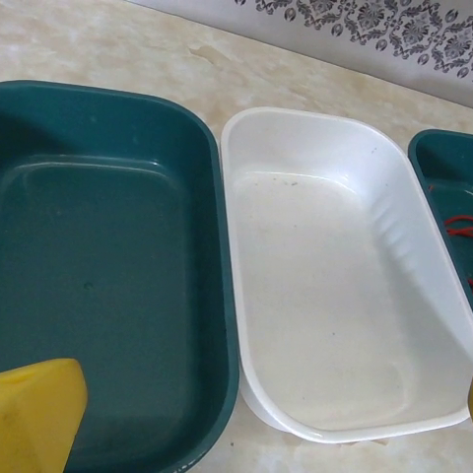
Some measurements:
The teal tray at x=98, y=265 doesn't move. Which way, right or left, does the white tray at x=363, y=347 need to travel in the image to reach it?
=> left
The white tray at x=363, y=347 remains still. In the picture, must the teal tray at x=98, y=265 travel down or up to get to it?
=> down
